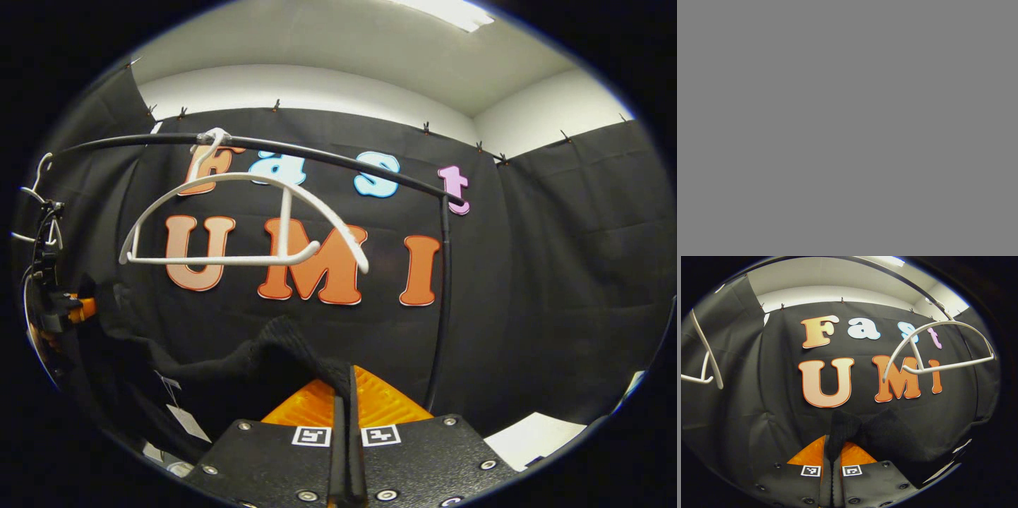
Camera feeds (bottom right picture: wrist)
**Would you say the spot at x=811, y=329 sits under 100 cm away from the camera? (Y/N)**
Y

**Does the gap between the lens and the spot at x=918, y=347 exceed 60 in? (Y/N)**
N

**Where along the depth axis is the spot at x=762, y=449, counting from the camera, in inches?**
About 14.9 in

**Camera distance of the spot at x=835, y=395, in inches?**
About 23.2 in

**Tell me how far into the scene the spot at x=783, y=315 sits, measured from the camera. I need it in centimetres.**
About 67.3 cm

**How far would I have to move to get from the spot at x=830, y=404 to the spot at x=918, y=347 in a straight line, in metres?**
About 0.765 m

